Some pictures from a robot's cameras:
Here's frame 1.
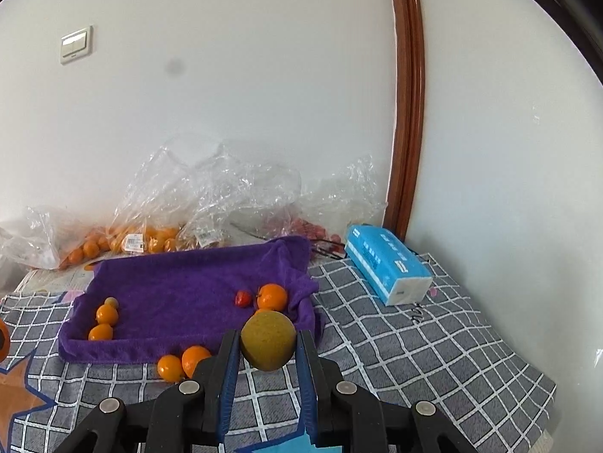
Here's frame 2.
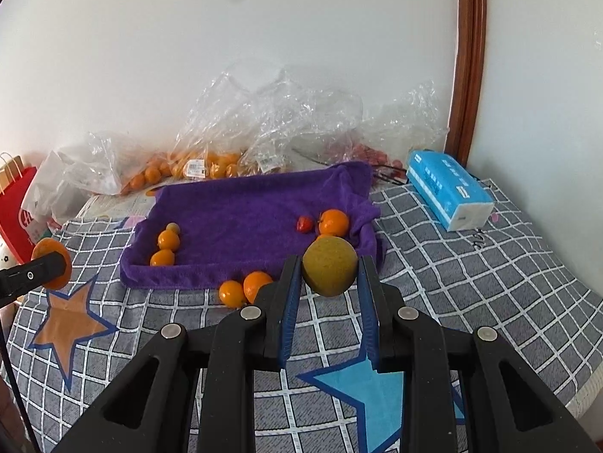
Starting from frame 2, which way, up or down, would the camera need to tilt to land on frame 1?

up

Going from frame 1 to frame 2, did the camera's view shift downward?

yes

